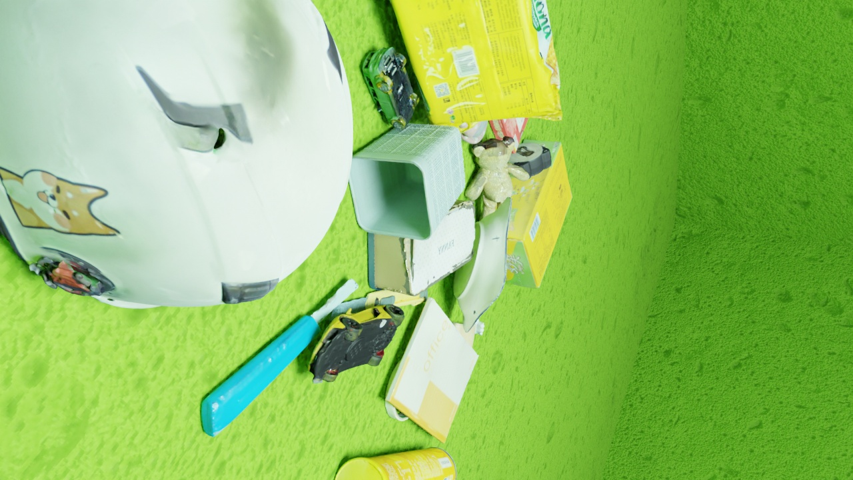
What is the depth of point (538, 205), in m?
1.022
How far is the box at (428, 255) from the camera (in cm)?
73.8
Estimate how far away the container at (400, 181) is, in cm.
66.0
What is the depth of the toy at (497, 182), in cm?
91.1
